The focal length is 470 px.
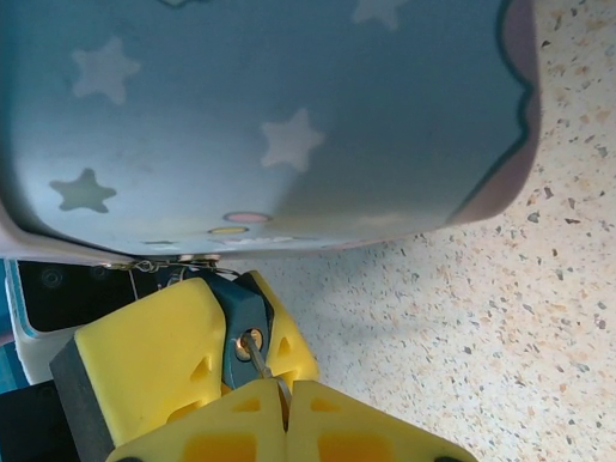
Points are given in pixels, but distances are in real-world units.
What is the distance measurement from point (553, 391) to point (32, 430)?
0.551ft

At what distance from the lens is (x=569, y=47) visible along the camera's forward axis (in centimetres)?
11.9

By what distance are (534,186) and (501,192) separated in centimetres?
9.6

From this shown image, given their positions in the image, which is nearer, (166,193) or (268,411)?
(166,193)

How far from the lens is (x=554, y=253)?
0.143 meters

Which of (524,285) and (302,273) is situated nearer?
(524,285)

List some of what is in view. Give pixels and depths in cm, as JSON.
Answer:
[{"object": "padlock", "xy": [246, 336], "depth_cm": 10.9}, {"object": "tin", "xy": [254, 84], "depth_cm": 4.8}, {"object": "key", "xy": [261, 362], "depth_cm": 11.4}]

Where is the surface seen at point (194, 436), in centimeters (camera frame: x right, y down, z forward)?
(-1.7, 3.1, 7.0)

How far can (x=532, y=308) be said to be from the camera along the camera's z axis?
15.6cm

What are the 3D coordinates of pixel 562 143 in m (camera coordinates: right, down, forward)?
(0.068, -0.024, 0.129)

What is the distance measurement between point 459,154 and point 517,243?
11.3 cm

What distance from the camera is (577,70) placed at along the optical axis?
0.120m

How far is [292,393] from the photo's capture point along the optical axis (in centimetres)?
8.4

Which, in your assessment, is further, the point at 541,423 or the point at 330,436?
the point at 541,423

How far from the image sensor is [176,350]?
104 mm

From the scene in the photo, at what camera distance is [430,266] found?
7.77 inches

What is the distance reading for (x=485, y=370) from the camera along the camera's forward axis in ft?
0.614

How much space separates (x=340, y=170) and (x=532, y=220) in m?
0.113
